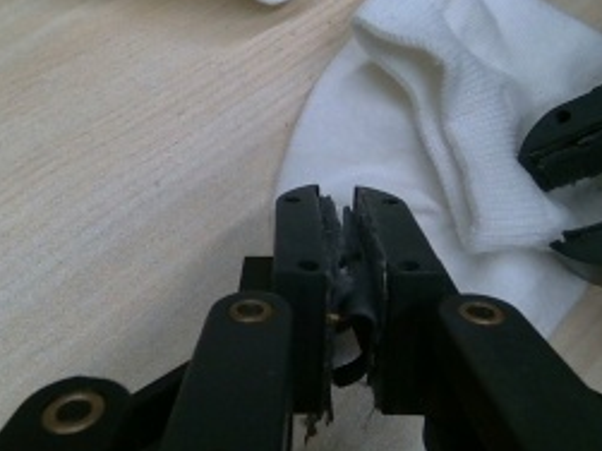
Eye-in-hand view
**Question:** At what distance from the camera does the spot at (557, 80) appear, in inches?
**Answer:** 5.4

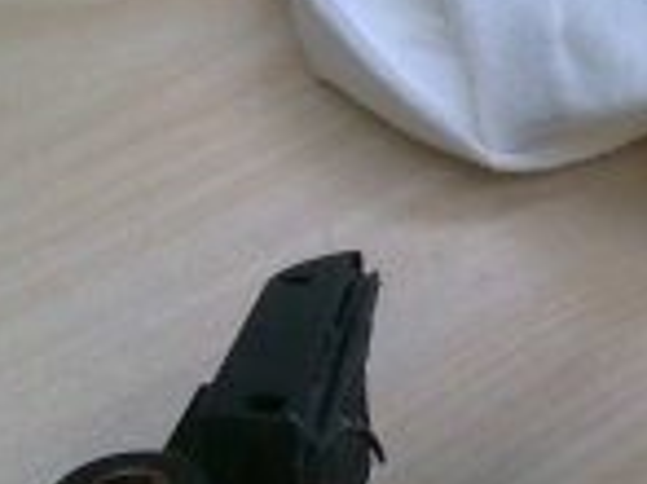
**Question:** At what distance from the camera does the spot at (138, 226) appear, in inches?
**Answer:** 6.0

